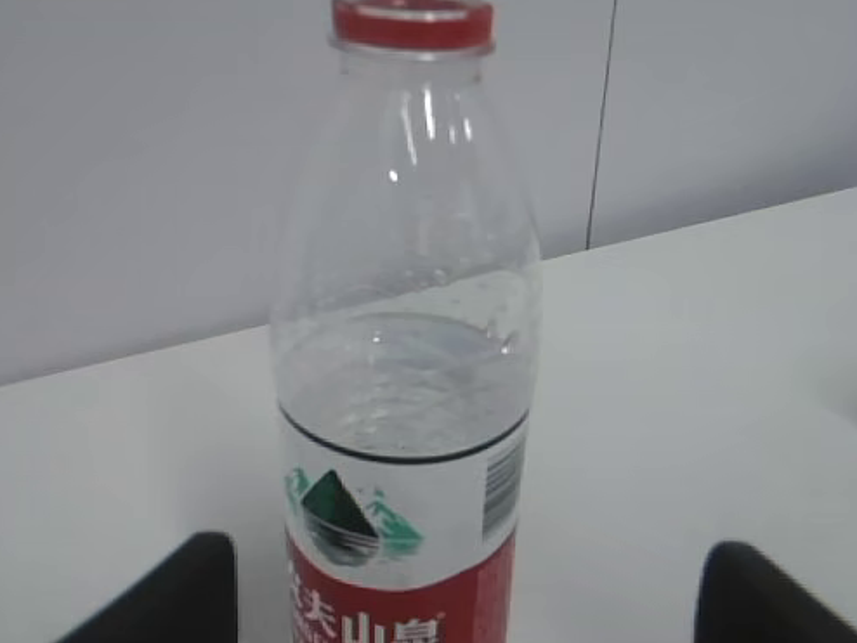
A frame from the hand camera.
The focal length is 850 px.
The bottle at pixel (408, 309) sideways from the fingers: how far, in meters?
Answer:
Left by 0.014 meters.
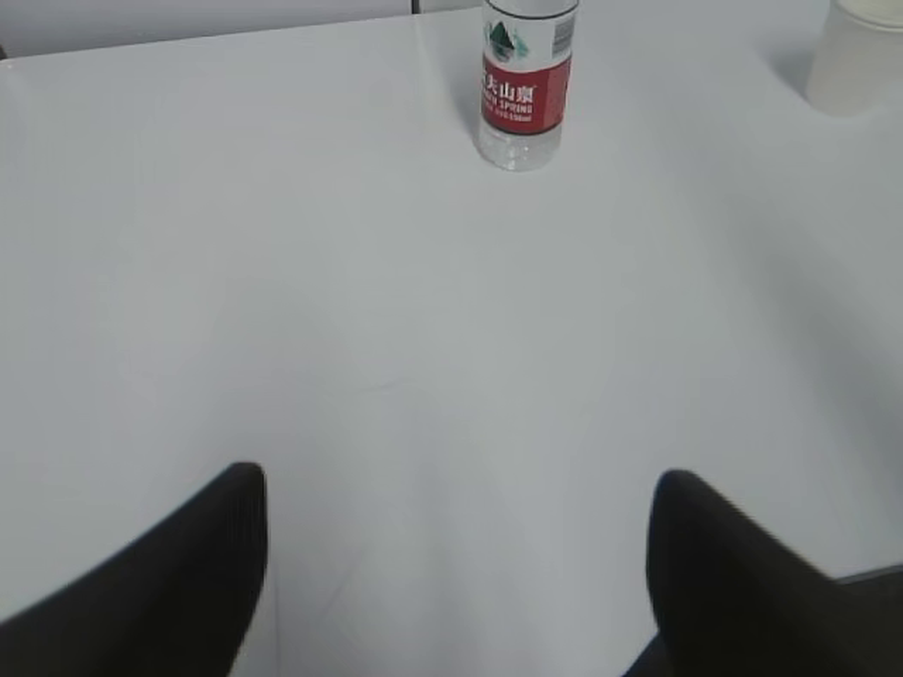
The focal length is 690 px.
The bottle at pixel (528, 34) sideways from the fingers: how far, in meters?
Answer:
Right by 0.044 meters.
